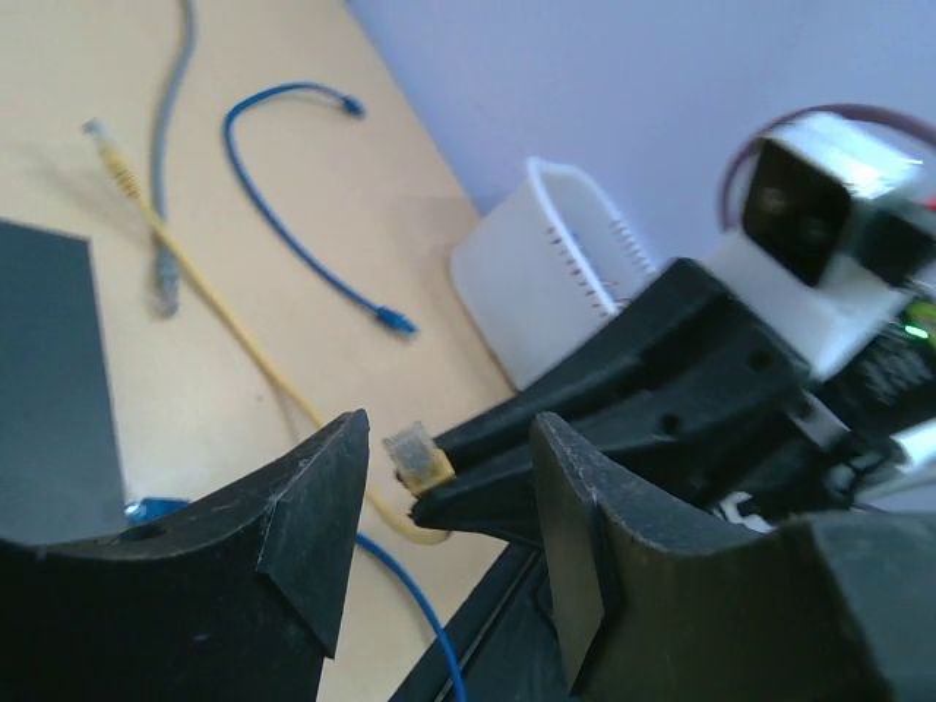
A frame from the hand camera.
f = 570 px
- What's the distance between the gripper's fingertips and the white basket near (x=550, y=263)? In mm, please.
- Estimated at 412mm.
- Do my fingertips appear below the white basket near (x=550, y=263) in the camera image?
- Yes.
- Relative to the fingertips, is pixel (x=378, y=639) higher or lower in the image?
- Pixel (x=378, y=639) is lower in the image.
